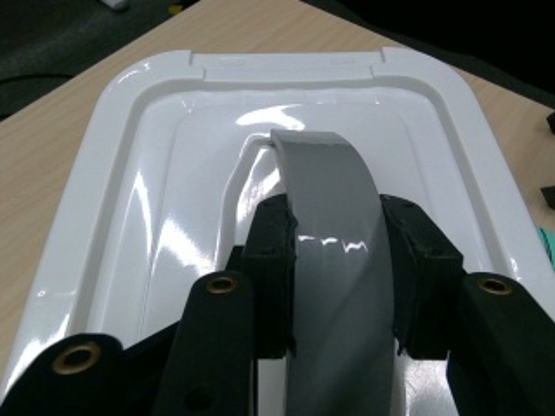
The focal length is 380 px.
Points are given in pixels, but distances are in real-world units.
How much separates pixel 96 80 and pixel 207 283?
16.65 inches

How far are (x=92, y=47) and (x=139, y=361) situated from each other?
1.75 meters

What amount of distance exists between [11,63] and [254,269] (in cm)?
182.8

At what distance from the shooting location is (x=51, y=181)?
350 millimetres

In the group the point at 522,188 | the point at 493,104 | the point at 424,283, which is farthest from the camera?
the point at 493,104

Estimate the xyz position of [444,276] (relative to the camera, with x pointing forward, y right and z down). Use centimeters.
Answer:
(7.5, 3.4, 1.4)

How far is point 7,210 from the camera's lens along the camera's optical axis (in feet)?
1.10

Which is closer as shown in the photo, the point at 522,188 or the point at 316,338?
the point at 316,338

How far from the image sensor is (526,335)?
56 millimetres

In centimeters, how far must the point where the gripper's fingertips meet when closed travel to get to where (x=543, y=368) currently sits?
6.7

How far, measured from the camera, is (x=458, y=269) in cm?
7.4

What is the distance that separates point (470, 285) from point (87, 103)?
426mm

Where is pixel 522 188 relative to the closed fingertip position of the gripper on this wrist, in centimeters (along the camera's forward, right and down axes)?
(21.0, 20.3, -2.5)

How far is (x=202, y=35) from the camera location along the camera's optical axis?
459 millimetres

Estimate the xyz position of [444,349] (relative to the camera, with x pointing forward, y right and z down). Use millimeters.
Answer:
(79, 36, 31)

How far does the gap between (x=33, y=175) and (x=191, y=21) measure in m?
0.26

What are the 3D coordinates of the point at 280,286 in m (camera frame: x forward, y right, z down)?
(0.078, 0.001, 0.016)

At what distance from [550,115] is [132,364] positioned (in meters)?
0.42

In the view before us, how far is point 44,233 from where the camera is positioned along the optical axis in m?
0.32

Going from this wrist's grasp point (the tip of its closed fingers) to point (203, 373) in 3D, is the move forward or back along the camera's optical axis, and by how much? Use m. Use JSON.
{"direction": "back", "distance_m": 0.060}

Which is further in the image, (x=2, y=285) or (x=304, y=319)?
(x=2, y=285)

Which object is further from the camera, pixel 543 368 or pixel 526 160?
pixel 526 160

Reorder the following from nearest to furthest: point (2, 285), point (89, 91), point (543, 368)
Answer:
point (543, 368) → point (2, 285) → point (89, 91)

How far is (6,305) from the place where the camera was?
11.40 inches

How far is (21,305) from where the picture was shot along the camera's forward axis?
28.9 centimetres

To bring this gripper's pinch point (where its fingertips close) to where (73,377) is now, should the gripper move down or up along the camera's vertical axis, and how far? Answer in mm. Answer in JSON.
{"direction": "down", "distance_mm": 17}

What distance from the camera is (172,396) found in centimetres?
4.9
